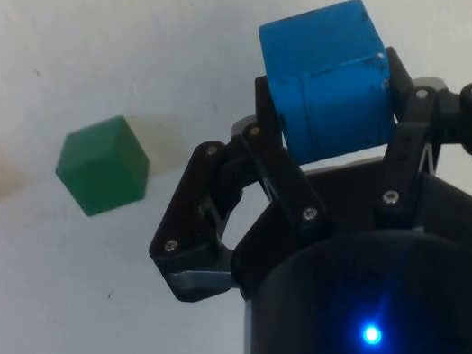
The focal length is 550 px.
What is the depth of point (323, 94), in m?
0.191
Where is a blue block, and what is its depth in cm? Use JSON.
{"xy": [331, 127], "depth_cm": 19.9}
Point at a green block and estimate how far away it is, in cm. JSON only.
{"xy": [104, 163], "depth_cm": 39.9}
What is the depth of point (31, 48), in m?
0.394
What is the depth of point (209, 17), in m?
0.392
